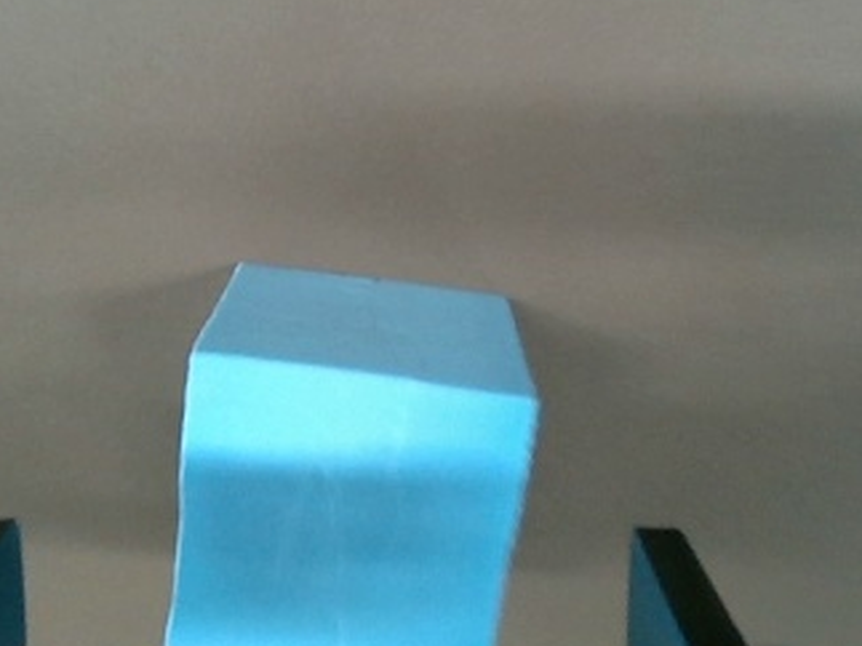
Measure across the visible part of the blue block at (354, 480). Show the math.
True span ≈ 5.9 cm
Opposite edges: (181, 459), (523, 501)
Span in pixels = √((523 - 181)² + (501 - 459)²) = 345 px
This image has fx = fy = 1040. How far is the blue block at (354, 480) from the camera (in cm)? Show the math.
Distance from the camera = focal length × true span / span in pixels = 1040 × 5.9 / 345 = 17.8 cm
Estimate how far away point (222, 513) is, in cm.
17.6
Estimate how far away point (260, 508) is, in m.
0.18
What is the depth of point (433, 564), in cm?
17.8
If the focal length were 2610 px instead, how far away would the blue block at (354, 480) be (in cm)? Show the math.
Distance from the camera = focal length × true span / span in pixels = 2610 × 5.9 / 345 = 44.6 cm
